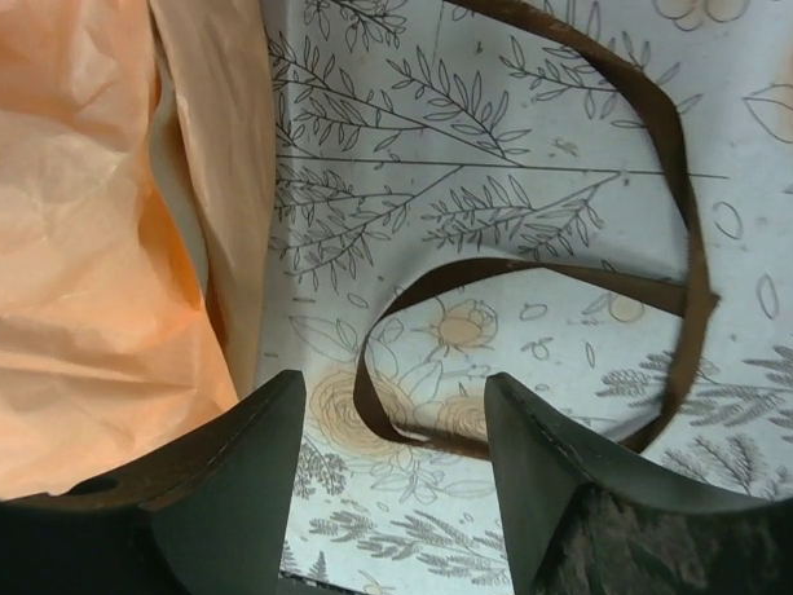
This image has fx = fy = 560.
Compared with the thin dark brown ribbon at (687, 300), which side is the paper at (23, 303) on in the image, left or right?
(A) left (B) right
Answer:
A
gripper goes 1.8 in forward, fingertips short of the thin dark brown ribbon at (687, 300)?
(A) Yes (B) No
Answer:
B
